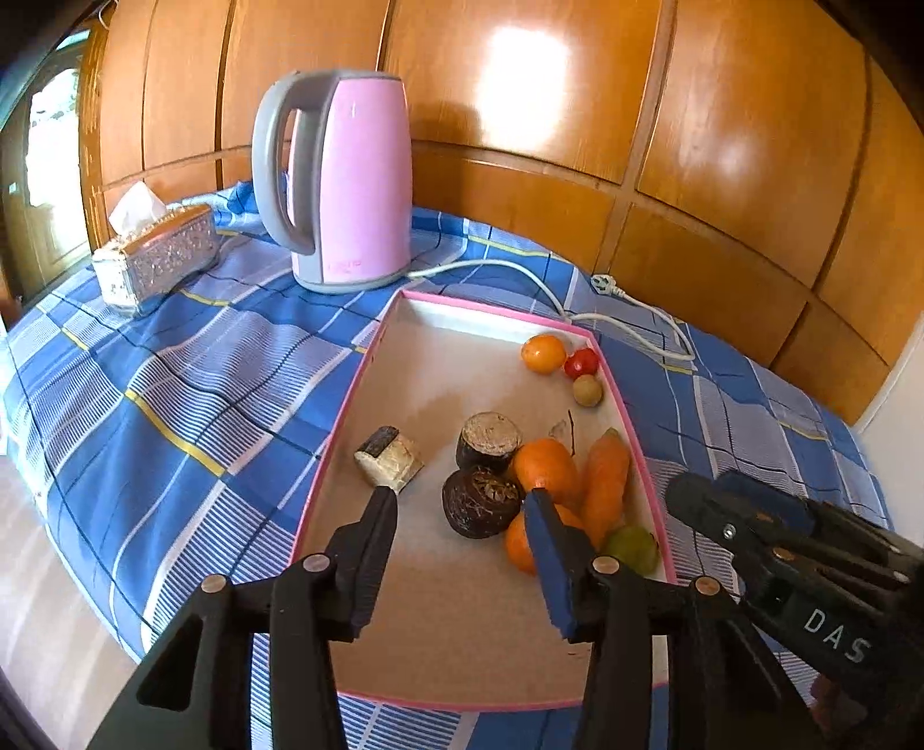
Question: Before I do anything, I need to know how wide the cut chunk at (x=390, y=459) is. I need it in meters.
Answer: I'd estimate 0.031 meters.

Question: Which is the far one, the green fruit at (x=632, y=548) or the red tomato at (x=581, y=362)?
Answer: The red tomato is deeper.

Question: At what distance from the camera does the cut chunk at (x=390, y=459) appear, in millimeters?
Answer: I'd estimate 175 millimeters.

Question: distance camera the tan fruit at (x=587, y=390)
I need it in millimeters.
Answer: Looks like 268 millimeters.

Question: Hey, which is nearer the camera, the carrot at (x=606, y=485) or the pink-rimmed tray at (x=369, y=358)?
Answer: Pretty sure it's the carrot.

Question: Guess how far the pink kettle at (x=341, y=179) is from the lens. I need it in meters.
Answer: I'd estimate 0.267 meters.

